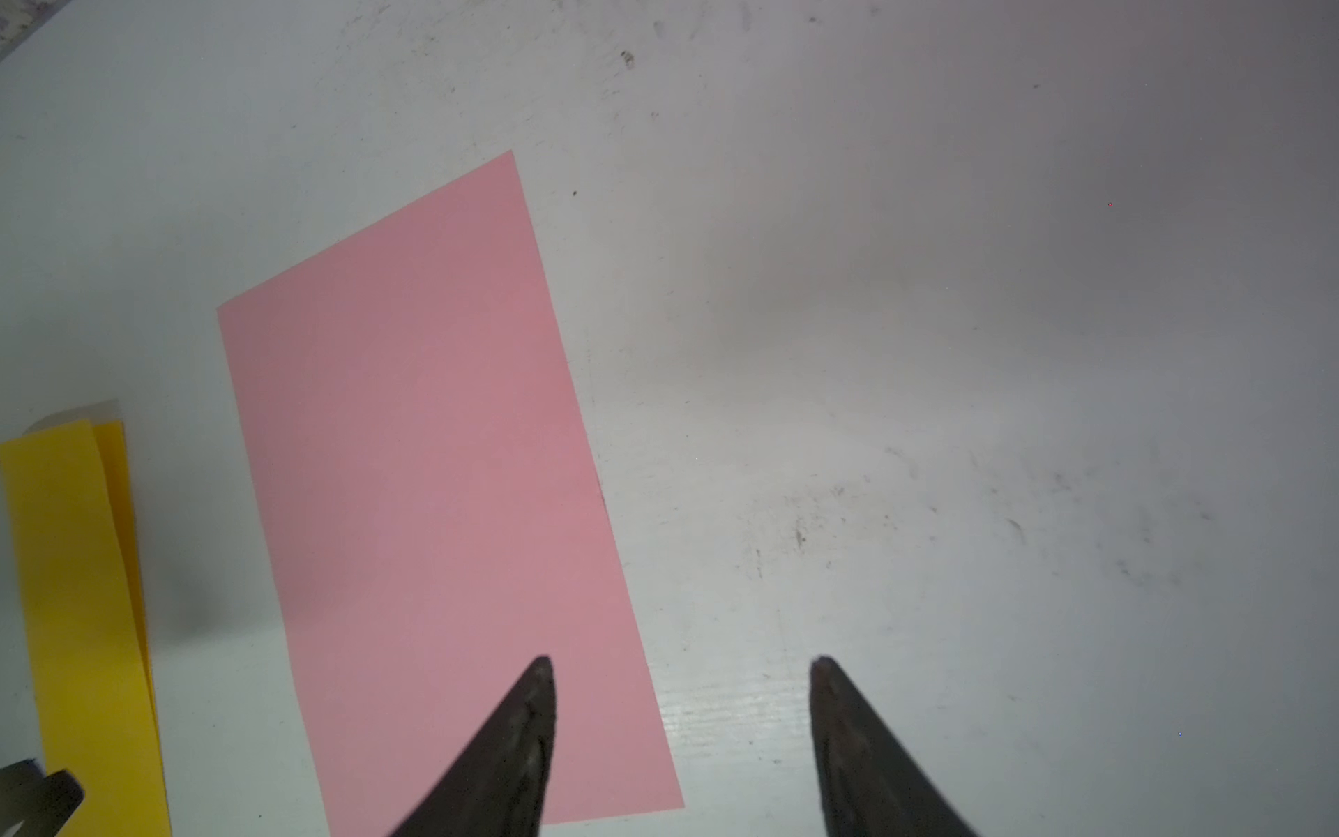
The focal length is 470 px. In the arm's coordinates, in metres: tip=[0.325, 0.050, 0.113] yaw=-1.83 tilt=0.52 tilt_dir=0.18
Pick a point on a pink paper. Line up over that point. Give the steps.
Pink paper: pixel (435, 492)
Where the gripper would land: (739, 542)
Gap right in the image ≈ -0.156 m
Gap up in the image ≈ 0.014 m
Image right, in the arm's axes = (cos(yaw), sin(yaw)) = (cos(-1.83), sin(-1.83)) = (-0.256, -0.967)
Image up, in the arm's axes = (-sin(yaw), cos(yaw)) = (0.967, -0.256)
Move = gap right × image right + gap up × image up = -0.156 × (-0.256, -0.967) + 0.014 × (0.967, -0.256) = (0.053, 0.147) m
Target = tip + move = (0.325, 0.050) + (0.053, 0.147) = (0.378, 0.197) m
Distance to move = √(0.053² + 0.147²) = 0.156 m
Lined up before moving (within 0.02 m)? 0.156 ≥ 0.02, so no
